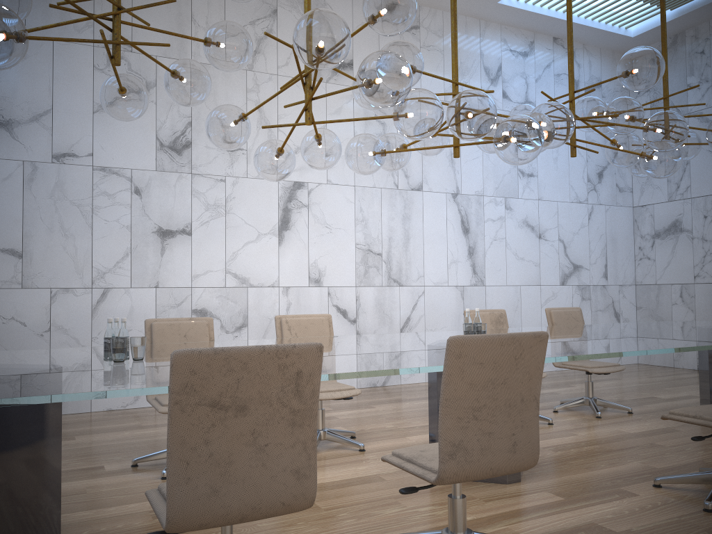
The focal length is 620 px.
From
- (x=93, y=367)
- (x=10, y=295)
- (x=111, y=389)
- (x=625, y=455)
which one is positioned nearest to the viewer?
(x=111, y=389)

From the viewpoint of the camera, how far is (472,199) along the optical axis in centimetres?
847

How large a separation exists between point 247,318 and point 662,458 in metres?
4.38

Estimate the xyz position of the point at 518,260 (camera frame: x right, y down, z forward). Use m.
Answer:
(2.31, -0.09, 8.79)

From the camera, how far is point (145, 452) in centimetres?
456

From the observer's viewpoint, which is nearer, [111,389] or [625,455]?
[111,389]

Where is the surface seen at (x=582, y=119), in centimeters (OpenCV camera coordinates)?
(167, -108, 454)

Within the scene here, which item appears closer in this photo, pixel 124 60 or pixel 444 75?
pixel 124 60

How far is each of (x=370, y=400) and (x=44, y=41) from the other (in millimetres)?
4979

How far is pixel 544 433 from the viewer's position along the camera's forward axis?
16.5 ft

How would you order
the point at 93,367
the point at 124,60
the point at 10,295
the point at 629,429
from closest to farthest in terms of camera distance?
the point at 93,367, the point at 629,429, the point at 10,295, the point at 124,60

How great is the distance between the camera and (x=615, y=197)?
9.74m

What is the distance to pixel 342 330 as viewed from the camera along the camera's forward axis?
750cm

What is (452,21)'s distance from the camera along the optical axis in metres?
4.09

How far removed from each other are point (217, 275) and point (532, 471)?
412cm

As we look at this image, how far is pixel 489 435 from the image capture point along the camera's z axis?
7.89ft

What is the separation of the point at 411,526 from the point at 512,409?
100 centimetres

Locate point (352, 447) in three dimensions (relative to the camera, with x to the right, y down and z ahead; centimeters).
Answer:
(-2, 136, 465)

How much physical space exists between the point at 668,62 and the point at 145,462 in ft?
30.1

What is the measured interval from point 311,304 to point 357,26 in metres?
3.56

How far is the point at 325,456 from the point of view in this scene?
4.40m

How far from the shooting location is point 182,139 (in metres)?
6.74

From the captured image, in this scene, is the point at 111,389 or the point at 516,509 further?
the point at 516,509
